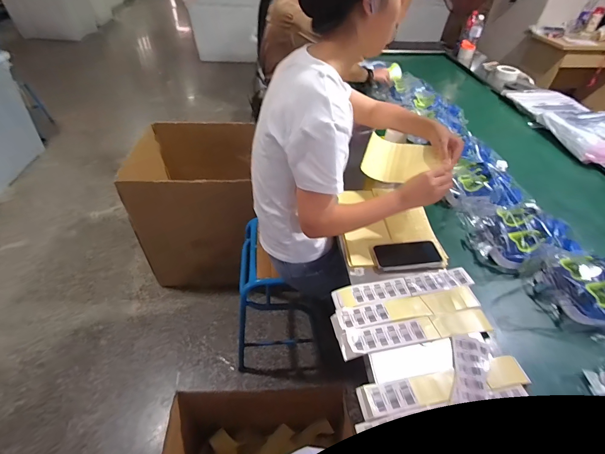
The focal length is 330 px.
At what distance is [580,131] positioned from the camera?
4.028 feet

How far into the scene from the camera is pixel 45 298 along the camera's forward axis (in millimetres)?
1406

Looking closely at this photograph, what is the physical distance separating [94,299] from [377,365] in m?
1.328

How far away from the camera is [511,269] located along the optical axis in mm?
800

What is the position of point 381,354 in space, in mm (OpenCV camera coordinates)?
(152, 245, 623)

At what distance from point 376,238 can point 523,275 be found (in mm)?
361

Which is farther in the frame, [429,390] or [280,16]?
[280,16]

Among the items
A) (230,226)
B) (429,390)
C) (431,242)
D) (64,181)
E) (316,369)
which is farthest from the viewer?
(64,181)

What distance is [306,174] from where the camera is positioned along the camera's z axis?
692 millimetres

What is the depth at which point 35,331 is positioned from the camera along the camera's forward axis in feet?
4.305

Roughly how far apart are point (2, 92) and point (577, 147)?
2.871 m

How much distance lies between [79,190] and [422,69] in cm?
206.8

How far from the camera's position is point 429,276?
758 millimetres

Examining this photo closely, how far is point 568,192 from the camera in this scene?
1037mm

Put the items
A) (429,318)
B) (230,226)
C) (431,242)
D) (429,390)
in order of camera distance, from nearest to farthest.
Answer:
(429,390) → (429,318) → (431,242) → (230,226)

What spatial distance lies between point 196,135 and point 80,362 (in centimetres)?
102.0

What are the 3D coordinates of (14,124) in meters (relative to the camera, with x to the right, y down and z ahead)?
(-1.759, -0.627, 1.989)

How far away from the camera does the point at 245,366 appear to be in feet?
4.062

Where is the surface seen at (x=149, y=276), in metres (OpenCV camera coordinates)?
(-0.729, 0.234, 1.548)

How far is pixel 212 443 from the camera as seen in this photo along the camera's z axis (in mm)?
982

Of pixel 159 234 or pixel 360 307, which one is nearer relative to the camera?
pixel 360 307

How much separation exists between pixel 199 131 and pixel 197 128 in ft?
0.048

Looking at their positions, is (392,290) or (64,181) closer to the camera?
(392,290)
